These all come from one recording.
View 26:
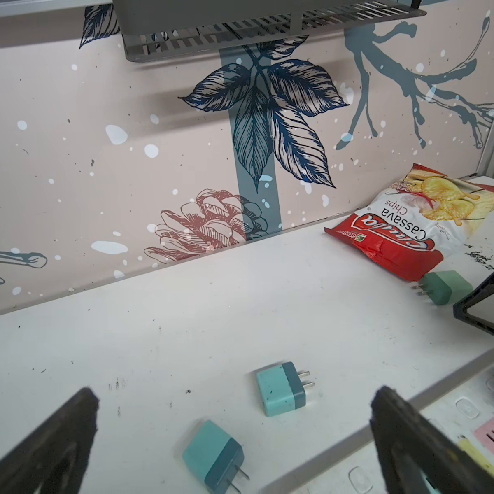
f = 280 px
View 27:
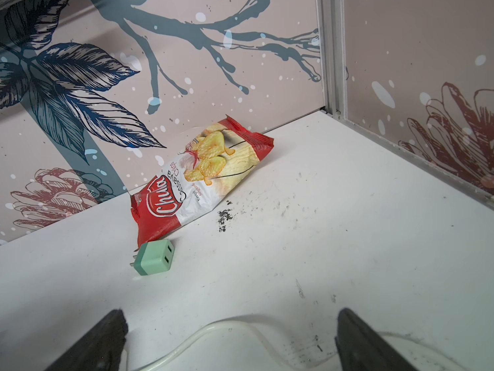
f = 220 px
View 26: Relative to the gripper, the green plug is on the right.
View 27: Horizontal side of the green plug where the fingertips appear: right
